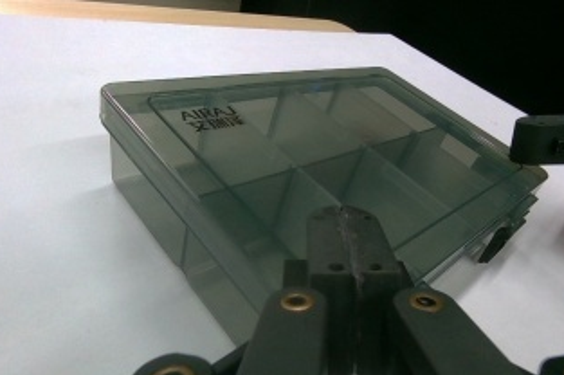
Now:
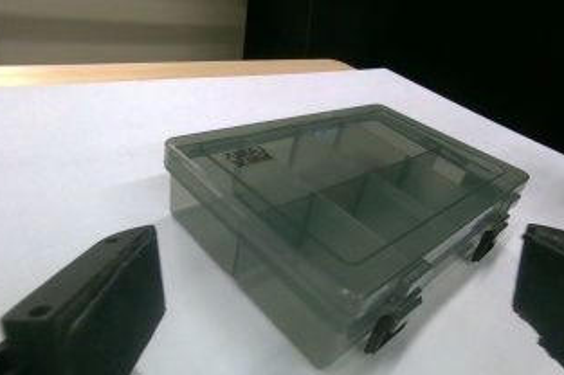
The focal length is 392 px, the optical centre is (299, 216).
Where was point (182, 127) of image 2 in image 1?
[146, 77]
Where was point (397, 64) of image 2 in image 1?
[404, 31]
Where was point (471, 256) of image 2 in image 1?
[478, 256]
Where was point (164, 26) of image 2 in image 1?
out of view
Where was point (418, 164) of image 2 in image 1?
[425, 141]
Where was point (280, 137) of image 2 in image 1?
[259, 97]
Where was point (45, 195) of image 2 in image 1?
out of view
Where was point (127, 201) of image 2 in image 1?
[57, 163]
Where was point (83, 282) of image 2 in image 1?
on the gripper
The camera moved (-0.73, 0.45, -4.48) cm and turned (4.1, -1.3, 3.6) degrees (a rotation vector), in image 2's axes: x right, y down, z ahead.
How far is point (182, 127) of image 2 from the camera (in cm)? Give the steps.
In image 1: (146, 77)
Lens distortion: small
Without the rotation = (146, 77) rotated by (-4.1, 1.3, -3.6) degrees = (152, 118)
Disparity in x = 152 − 182 = -30 px
Pixels from centre = 152 − 299 = -147 px
Depth = (focal length × move right − pixels from centre × move ahead) ÷ disparity = (392 × (-0.73) − (-147) × (-4.48)) ÷ (-30) = (-286.16 − 658.56) ÷ (-30) = -944.72 ÷ (-30) = 31.5 cm
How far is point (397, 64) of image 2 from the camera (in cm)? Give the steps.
In image 1: (404, 31)
Lens distortion: small
Without the rotation = (404, 31) rotated by (-4.1, 1.3, -3.6) degrees = (399, 57)
Disparity in y = 57 − 64 = -7 px, too small to triangulate
Depth by eye ≈ 114.9 cm
